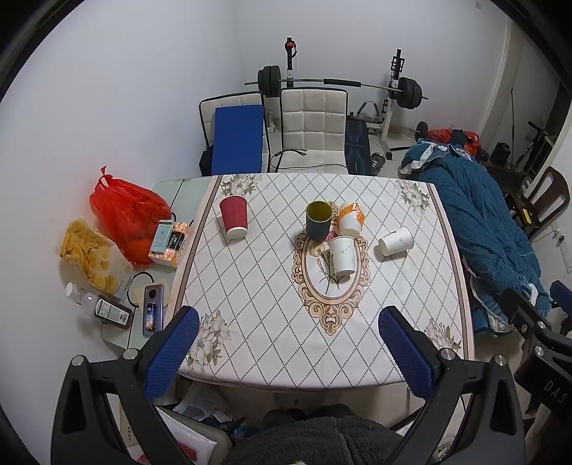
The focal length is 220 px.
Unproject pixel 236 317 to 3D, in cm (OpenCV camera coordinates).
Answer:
(-13.3, 19.4, 54.4)

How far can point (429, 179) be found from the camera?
1.43 metres

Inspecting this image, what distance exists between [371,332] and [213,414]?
0.96 m

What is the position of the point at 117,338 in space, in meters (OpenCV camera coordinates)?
(-0.553, 0.311, 0.502)

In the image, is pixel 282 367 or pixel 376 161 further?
pixel 376 161

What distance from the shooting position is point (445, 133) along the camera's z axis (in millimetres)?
1771

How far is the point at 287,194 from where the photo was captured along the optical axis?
754 millimetres

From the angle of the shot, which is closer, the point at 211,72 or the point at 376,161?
the point at 211,72

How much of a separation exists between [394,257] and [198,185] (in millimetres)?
764

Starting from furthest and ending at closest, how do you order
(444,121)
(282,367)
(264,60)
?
(444,121) > (264,60) > (282,367)

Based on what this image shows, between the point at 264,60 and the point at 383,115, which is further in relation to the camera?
the point at 383,115

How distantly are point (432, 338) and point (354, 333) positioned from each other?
23.6 cm

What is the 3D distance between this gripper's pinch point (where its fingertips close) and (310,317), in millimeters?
436

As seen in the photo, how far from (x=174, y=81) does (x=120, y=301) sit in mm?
1046

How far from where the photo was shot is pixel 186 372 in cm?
46.6

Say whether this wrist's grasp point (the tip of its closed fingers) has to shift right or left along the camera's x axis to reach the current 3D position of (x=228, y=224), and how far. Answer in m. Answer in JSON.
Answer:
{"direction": "left", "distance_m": 0.173}

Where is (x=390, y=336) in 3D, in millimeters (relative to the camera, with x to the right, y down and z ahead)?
(56, 50, 101)

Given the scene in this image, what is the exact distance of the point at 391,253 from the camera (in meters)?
0.58

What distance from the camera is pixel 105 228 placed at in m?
0.51

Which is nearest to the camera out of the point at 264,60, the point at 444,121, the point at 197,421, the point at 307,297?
the point at 307,297

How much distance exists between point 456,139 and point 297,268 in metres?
2.49

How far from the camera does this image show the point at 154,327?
20.43 inches

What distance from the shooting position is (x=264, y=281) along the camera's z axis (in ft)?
1.95

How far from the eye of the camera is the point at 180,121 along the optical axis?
953mm

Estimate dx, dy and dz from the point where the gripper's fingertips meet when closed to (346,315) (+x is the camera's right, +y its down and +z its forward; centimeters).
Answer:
(15.2, 15.1, 39.9)

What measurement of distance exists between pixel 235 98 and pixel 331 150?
71.1 cm

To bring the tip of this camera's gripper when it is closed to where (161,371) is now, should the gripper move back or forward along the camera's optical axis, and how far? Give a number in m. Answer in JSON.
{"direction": "back", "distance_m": 0.059}
